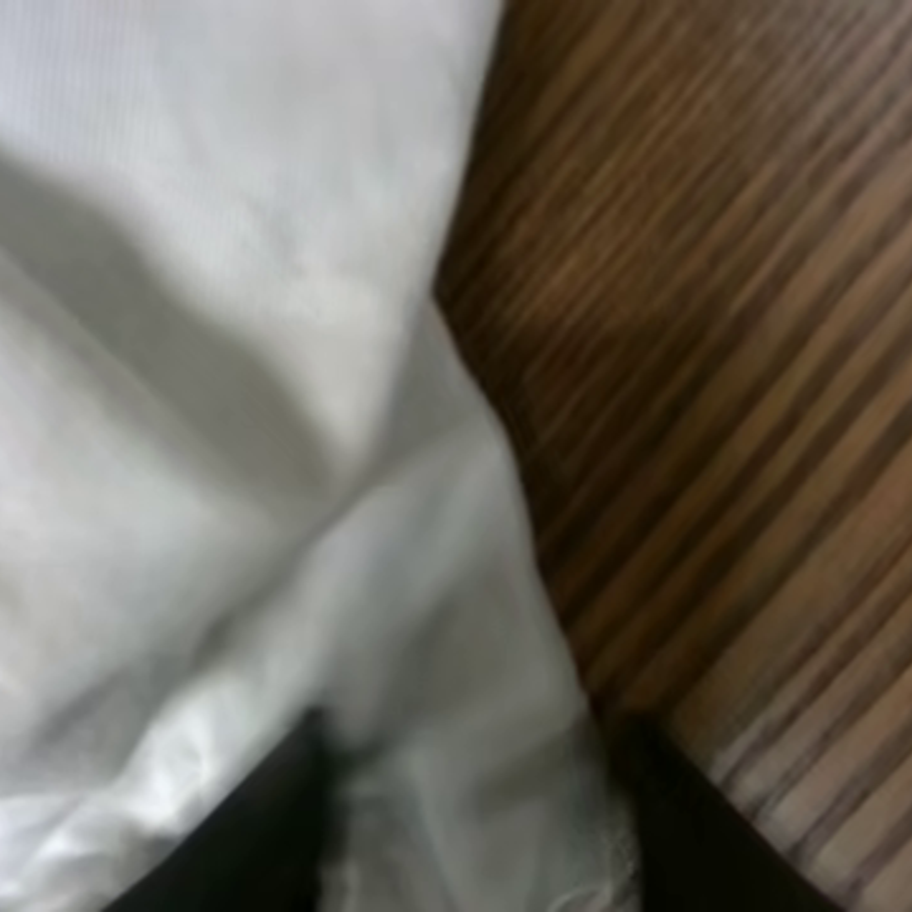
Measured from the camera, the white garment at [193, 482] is 7.5 cm away.
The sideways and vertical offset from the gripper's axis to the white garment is 2.6 cm left and 3.7 cm up.
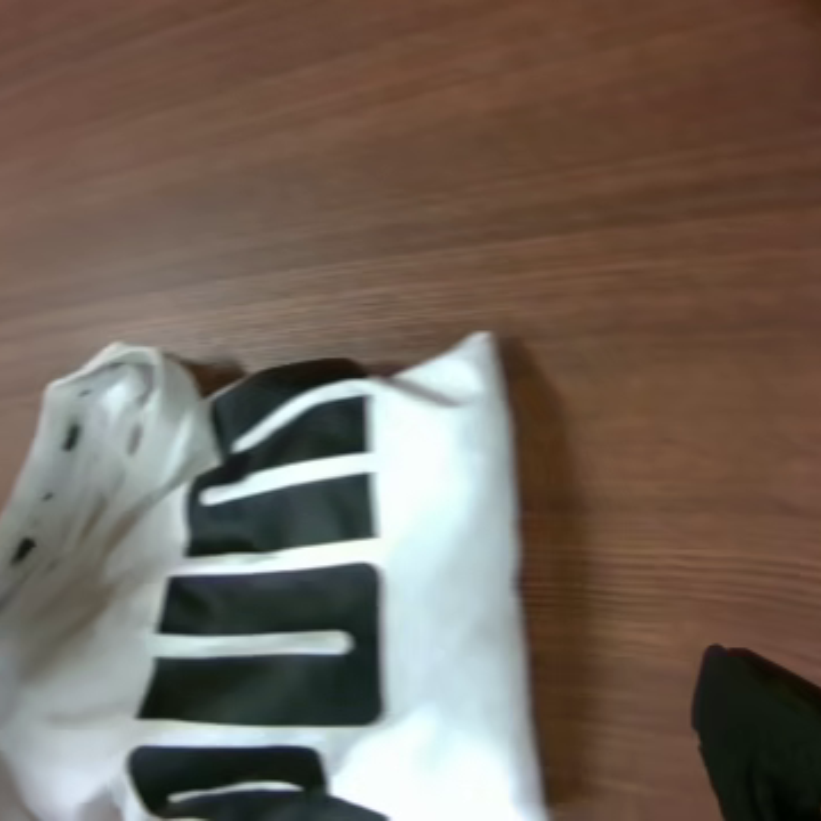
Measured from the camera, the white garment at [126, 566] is 28.8 cm away.
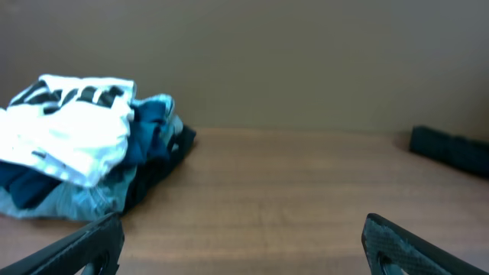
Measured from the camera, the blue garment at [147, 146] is 36.0 cm away.
